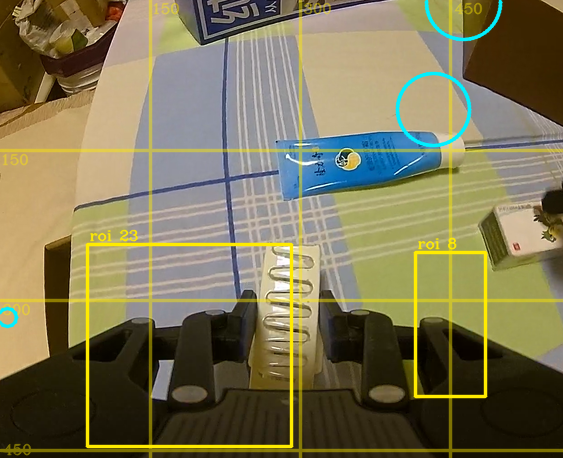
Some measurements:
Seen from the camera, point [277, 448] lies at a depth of 4.8 centimeters.
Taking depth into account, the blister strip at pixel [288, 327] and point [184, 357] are 6.2 centimeters apart.
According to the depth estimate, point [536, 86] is 24.3 centimeters from the camera.
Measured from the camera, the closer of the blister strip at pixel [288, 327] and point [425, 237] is the blister strip at pixel [288, 327].
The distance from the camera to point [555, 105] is 24.5 centimeters.
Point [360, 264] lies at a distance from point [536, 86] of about 26.4 centimeters.
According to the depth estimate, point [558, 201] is 16.3 centimeters from the camera.
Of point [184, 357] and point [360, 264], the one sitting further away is point [360, 264].
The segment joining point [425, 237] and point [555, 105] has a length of 22.9 centimeters.
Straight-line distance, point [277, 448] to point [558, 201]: 22.1 centimeters.
